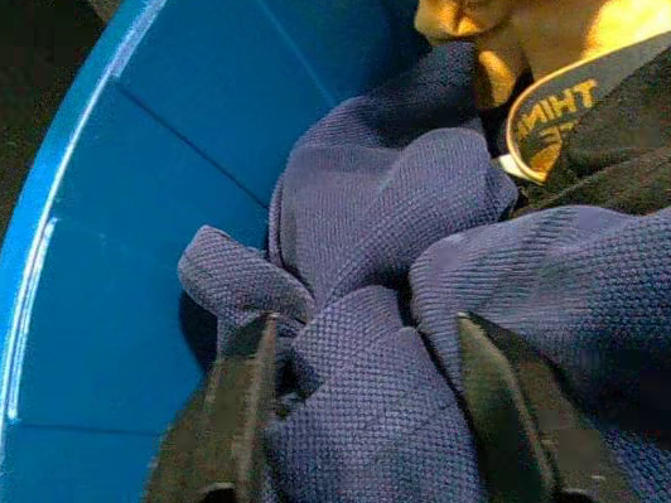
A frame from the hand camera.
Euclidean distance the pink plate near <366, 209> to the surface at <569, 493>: pink plate not found
greater camera distance (the surface at <288, 35>, the surface at <124, 228>): the surface at <288, 35>
navy garment (x, y): <418, 218>
